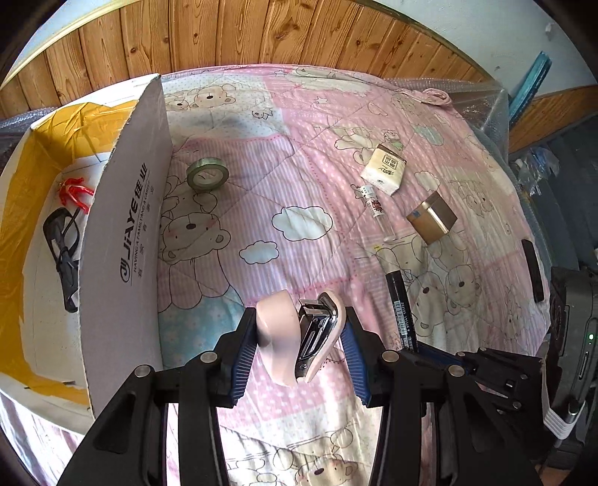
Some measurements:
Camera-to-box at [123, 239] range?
12.9 cm
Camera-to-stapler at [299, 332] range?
10.1 cm
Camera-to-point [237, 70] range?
34.2 cm
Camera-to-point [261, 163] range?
27.6 cm
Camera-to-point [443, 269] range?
28.1 cm
